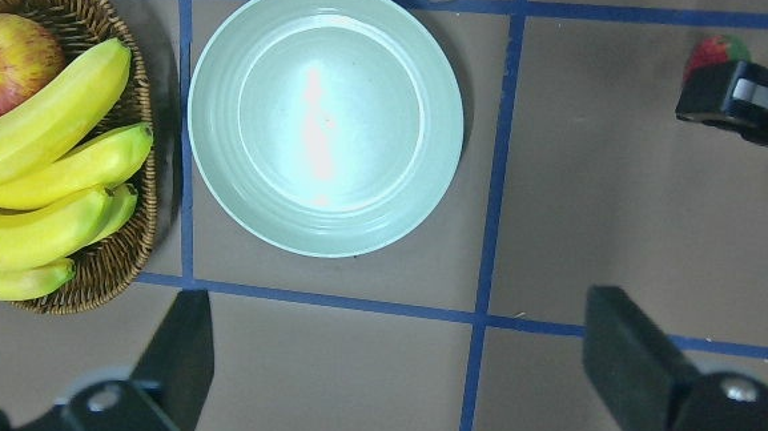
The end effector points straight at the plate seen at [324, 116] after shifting 1.5 in to the left and 0.1 in up.
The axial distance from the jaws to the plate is 11.8 in.
